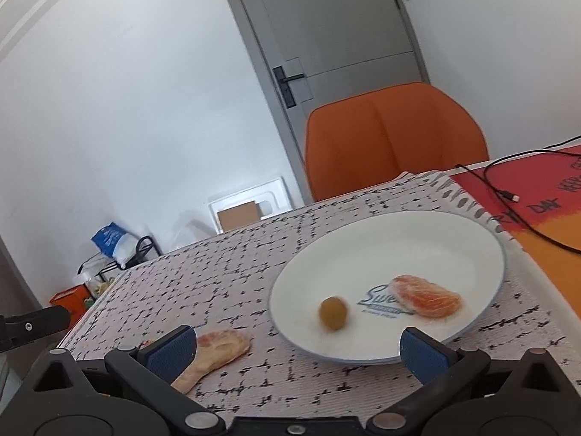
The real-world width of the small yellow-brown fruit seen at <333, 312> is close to 26 mm.
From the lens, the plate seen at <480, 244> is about 248 mm away.
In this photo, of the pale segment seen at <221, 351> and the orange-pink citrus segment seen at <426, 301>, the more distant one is the pale segment.
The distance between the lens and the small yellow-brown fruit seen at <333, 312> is 258 mm.
